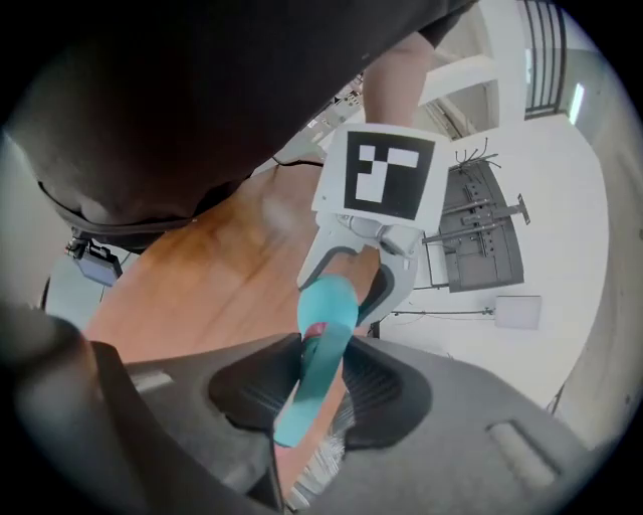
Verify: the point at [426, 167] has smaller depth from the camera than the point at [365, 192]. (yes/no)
yes
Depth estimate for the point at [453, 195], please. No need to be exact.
41 in
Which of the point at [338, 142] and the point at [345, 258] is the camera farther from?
the point at [345, 258]
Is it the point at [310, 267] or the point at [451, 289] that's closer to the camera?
the point at [310, 267]
